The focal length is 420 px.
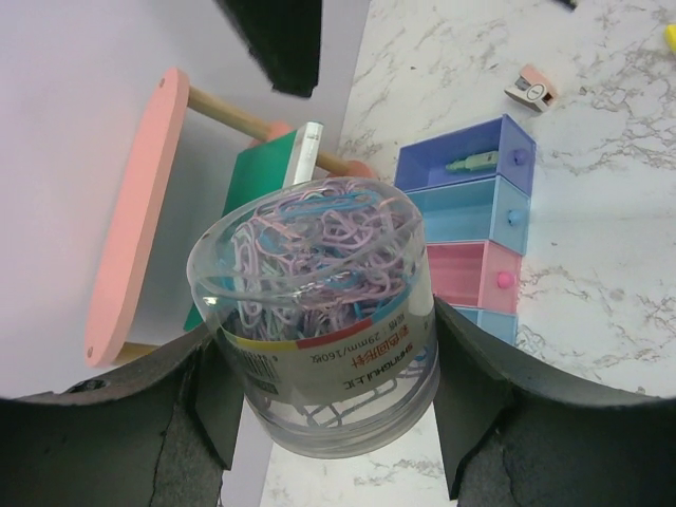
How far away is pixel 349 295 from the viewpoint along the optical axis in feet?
0.280

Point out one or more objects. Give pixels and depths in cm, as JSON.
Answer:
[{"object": "tub", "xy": [318, 318], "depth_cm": 8.5}]

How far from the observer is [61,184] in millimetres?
567

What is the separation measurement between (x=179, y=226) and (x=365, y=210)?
25.01 inches

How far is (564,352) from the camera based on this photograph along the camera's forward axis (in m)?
0.435

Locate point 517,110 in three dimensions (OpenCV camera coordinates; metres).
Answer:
(0.231, -0.193, 0.549)

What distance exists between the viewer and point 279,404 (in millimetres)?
100

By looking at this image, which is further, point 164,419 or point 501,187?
point 501,187

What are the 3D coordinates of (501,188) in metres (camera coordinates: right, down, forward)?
(0.174, -0.074, 0.458)

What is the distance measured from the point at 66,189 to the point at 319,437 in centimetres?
61.8

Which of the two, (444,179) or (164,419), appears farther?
(444,179)

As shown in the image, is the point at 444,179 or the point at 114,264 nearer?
the point at 114,264

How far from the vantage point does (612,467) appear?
0.166 ft

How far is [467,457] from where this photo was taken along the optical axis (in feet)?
0.325

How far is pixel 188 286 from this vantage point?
2.272 feet

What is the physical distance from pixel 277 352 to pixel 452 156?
0.552m

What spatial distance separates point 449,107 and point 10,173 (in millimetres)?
620

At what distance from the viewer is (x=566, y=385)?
7.3 cm
